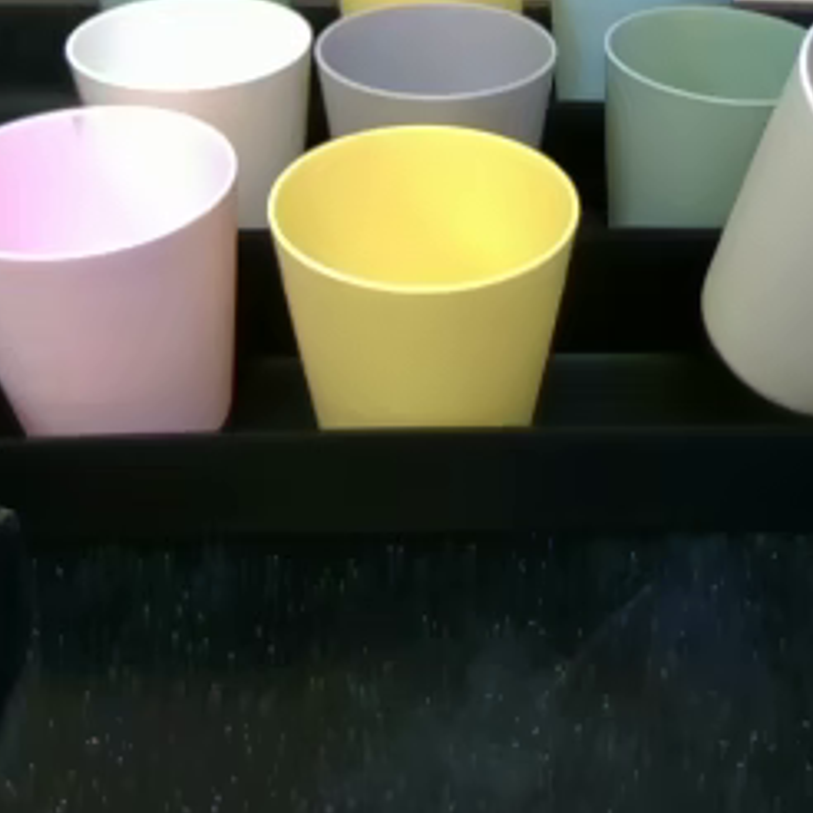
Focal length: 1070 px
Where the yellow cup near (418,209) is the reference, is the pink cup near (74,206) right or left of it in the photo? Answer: Left
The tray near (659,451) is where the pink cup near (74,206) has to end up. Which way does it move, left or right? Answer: Right
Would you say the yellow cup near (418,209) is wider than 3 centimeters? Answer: Yes
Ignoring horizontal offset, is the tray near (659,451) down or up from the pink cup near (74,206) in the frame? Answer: Down
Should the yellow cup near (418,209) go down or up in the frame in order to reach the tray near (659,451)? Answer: Down
